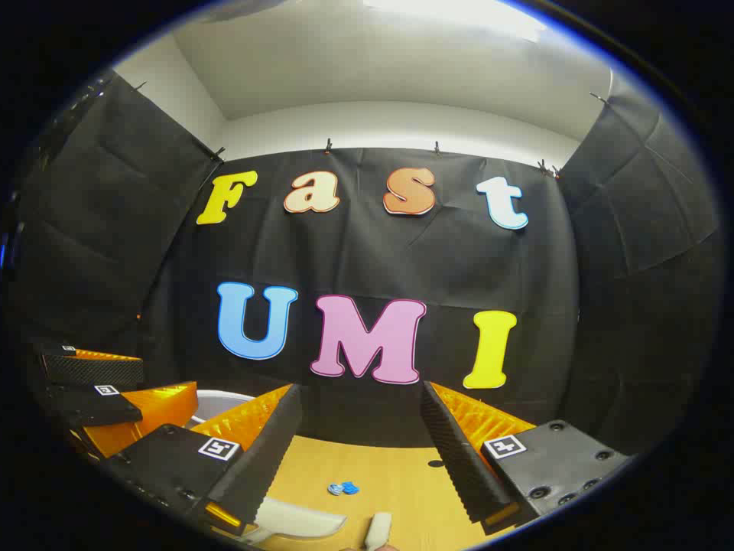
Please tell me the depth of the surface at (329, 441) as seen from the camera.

66.8 cm

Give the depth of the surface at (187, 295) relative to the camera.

84.9 cm

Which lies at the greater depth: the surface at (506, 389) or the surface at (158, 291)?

the surface at (158, 291)

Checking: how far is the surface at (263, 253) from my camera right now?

88.4 cm

